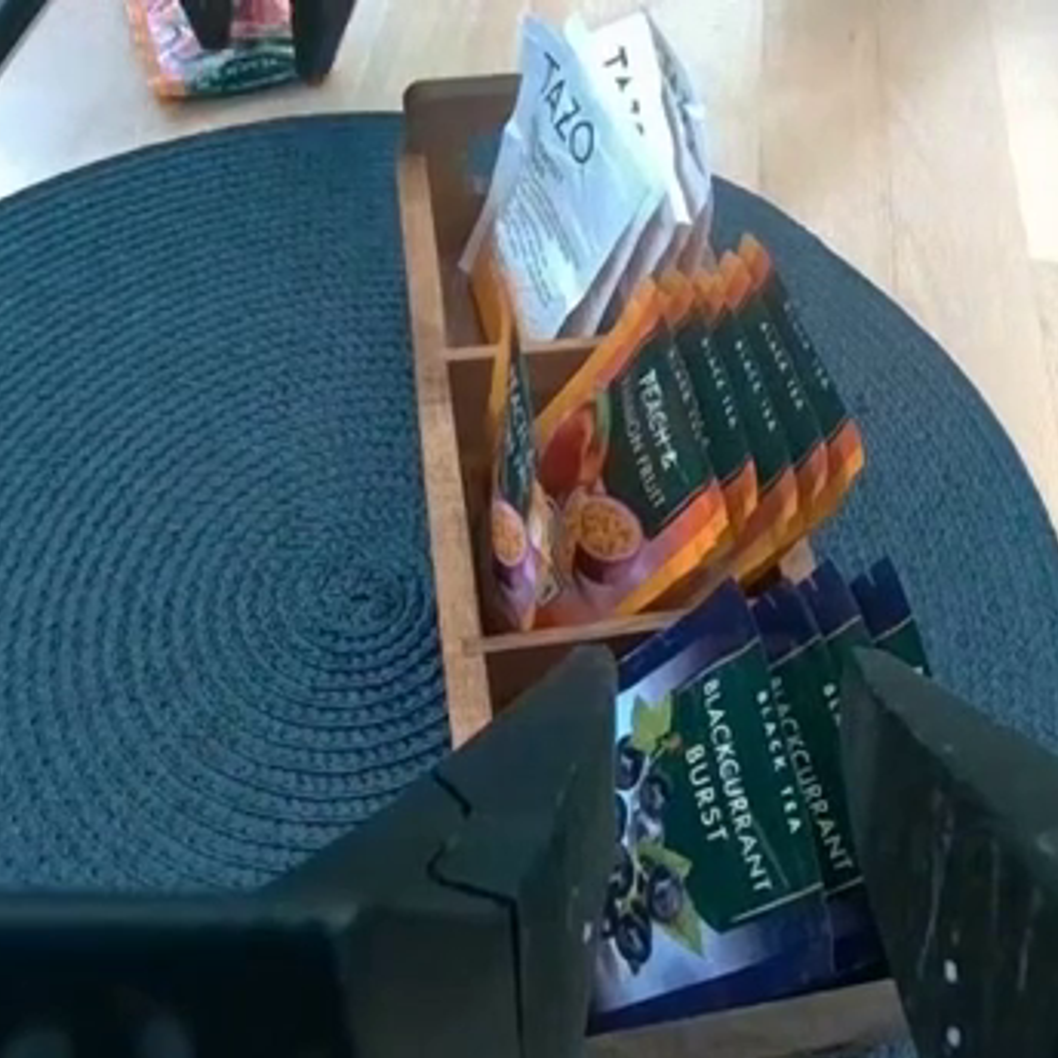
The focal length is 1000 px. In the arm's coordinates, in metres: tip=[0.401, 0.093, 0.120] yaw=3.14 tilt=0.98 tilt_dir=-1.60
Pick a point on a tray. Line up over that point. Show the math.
Tray: at (745, 1041)
Where the gripper would land: (690, 908)
Gap right in the image: about 0.007 m
Gap up in the image: about -0.021 m
Image right, in the arm's axes = (cos(yaw), sin(yaw)) = (cos(3.14), sin(3.14)) = (-1.000, 0.002)
Image up, in the arm's axes = (-sin(yaw), cos(yaw)) = (-0.002, -1.000)
Move = gap right * image right + gap up * image up = 0.007 * (-1.000, 0.002) + (-0.021) * (-0.002, -1.000) = (-0.007, 0.021) m
New position = tip + move = (0.401, 0.093) + (-0.007, 0.021) = (0.394, 0.114) m
Length of the move = sqrt((-0.007)^2 + 0.021^2) = 0.022 m
Lined up to begin with (within 0.02 m)? 0.022 >= 0.02, so no
